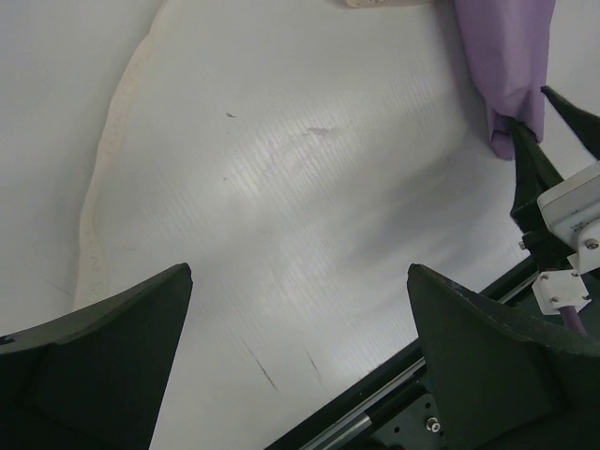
[request] does the spot at column 527, row 373 sit further than 110 millimeters away from the lens
[reply] no
[request] How far away from the viewer does the spot at column 461, row 412 sit?
[reply] about 99 millimeters
[request] The spot at column 311, row 63 — depth?
[reply] about 302 millimeters
[request] From the spot at column 311, row 63, how far is the spot at column 254, row 343?
[reply] about 241 millimeters
[request] How far off is the spot at column 501, row 344 from whoever took this picture?
[reply] about 79 millimeters
[request] What's the depth to the spot at column 50, row 389?
[reply] about 67 millimeters
[request] I want to know how far the spot at column 97, row 391 is from the camera.
[reply] about 83 millimeters
